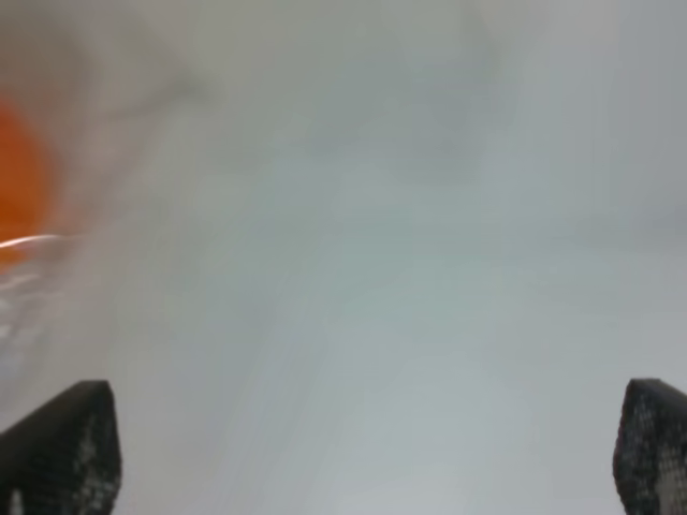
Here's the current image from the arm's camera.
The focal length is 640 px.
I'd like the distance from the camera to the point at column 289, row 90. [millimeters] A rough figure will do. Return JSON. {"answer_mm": 233}
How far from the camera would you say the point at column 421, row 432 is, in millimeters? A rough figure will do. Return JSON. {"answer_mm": 250}
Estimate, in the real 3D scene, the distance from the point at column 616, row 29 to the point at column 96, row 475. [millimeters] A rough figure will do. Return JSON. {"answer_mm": 196}
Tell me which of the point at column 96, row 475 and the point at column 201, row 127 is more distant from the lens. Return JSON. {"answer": "point at column 201, row 127"}
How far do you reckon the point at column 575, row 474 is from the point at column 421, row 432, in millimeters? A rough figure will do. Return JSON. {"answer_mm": 58}
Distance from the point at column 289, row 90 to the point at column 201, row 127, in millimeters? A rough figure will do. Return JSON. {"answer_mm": 37}
